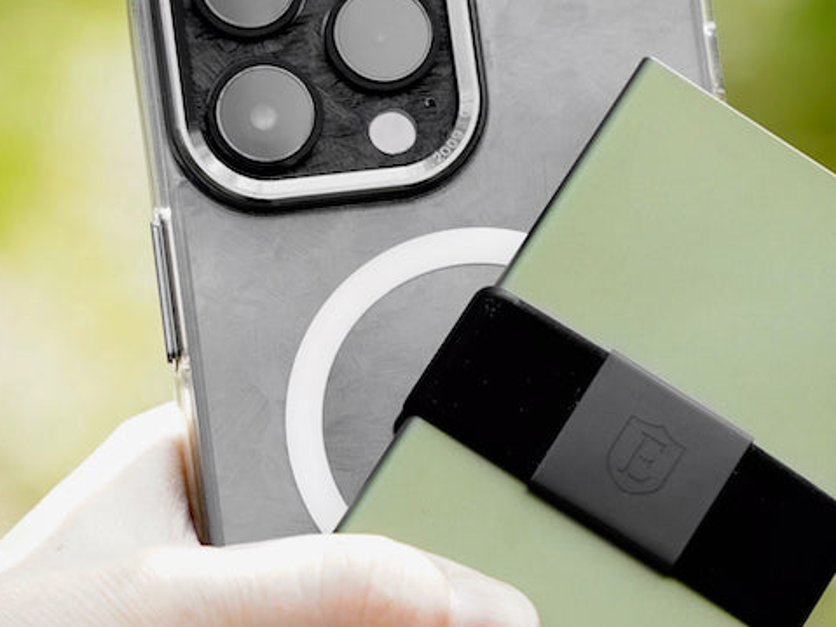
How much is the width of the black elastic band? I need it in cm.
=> 2 centimetres
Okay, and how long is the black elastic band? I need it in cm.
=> 6 centimetres
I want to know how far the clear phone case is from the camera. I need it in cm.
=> 35 centimetres
